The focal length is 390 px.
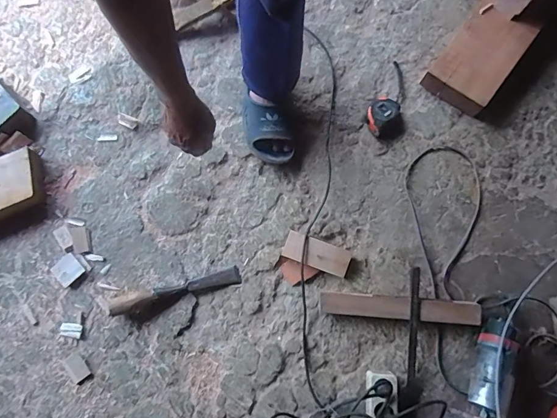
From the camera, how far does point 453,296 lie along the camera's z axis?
841 mm

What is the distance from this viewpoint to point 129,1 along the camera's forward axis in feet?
1.24

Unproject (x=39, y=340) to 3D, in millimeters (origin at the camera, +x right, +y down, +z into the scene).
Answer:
(-521, 287, 825)

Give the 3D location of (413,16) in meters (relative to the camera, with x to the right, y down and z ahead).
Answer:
(0.340, -0.488, 1.002)

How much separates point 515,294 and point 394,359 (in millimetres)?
293

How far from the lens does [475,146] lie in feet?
3.05

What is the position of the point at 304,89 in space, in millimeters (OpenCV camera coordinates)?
(64, -295, 968)

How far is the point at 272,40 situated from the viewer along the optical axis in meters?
0.68

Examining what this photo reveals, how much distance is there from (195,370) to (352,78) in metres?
0.78

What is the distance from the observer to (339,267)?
2.766 ft

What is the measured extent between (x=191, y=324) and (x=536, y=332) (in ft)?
2.43

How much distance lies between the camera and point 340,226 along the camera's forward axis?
0.89m

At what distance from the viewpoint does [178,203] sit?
2.947ft

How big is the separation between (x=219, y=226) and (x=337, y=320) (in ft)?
1.10

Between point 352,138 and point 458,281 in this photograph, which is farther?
point 352,138

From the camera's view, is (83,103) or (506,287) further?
(83,103)

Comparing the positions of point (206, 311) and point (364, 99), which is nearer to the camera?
point (206, 311)

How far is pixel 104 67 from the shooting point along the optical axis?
963mm

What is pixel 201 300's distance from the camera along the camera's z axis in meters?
0.86

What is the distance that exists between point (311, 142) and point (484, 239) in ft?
1.47

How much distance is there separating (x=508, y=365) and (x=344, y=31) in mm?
833
